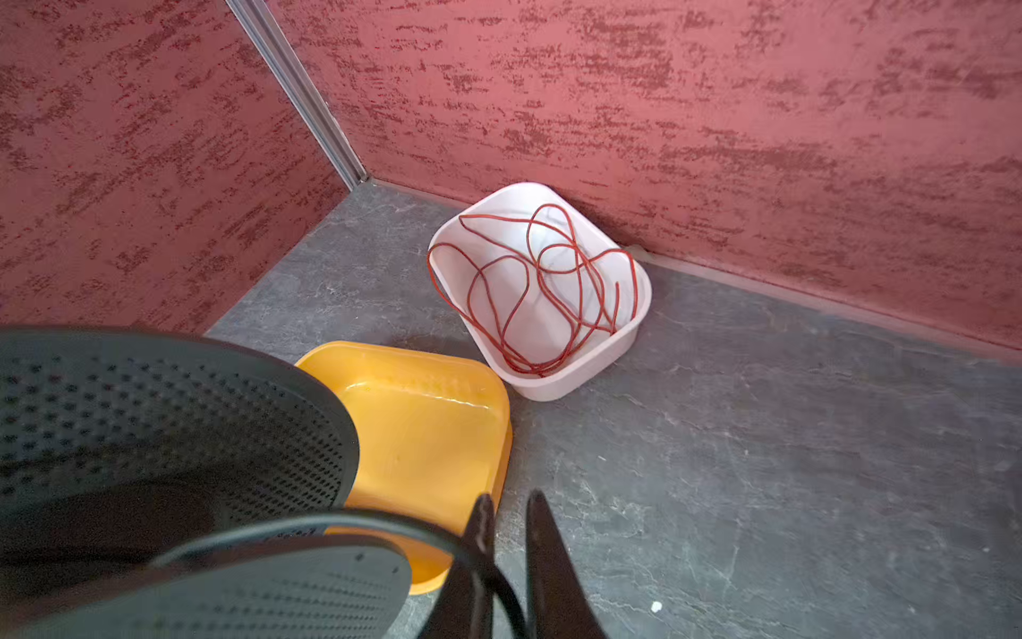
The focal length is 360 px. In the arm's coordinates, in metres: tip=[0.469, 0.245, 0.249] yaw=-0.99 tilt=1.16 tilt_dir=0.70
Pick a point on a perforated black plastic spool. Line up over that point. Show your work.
Perforated black plastic spool: pixel (165, 414)
Where the gripper would land: (578, 584)
Gap right in the image ~ -0.098 m
Gap up in the image ~ 0.025 m
Image right, in the arm's axes = (cos(yaw), sin(yaw)) = (cos(-0.99), sin(-0.99)) = (0.549, -0.836)
Image up, in the arm's axes = (-sin(yaw), cos(yaw)) = (0.836, 0.549)
Move = gap right * image right + gap up * image up = -0.098 * (0.549, -0.836) + 0.025 * (0.836, 0.549) = (-0.033, 0.096) m
Goal = tip + move = (0.469, 0.245) + (-0.033, 0.096) = (0.436, 0.341) m
Length of the move = sqrt((-0.033)**2 + 0.096**2) = 0.102 m
Lined up to begin with (within 0.02 m)? 0.102 >= 0.02, so no
